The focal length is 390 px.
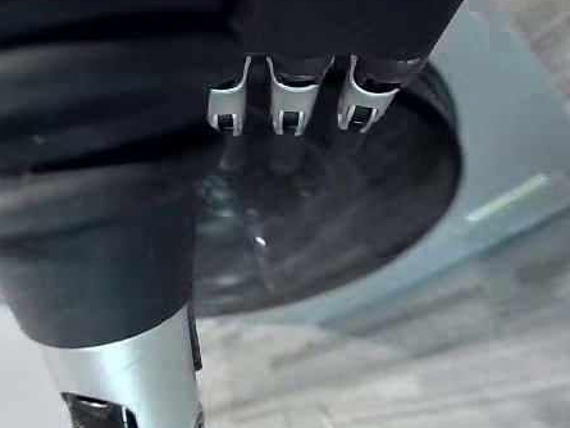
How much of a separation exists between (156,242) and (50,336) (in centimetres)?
2.6

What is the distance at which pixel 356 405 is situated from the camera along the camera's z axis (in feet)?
2.33

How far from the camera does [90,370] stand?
0.205 ft

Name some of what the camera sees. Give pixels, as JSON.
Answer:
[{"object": "door", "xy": [358, 200]}]

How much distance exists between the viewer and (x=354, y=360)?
73.7 centimetres

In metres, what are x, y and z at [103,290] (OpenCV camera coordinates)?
(-0.028, 0.012, 0.056)

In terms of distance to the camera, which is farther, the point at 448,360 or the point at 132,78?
the point at 448,360

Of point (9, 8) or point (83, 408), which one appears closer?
point (9, 8)

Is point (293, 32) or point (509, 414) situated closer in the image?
point (293, 32)

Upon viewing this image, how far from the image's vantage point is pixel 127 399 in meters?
0.07

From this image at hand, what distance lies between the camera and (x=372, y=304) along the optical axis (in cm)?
74.4

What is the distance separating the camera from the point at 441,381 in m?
0.64

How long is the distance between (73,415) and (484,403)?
26.10 inches

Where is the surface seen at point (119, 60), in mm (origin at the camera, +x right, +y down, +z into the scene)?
(-20, -18, 45)

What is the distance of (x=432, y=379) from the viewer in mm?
653

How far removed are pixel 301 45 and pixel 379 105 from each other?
6.5 cm

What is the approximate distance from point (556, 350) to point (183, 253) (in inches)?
25.41

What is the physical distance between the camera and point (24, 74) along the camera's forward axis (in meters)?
0.04
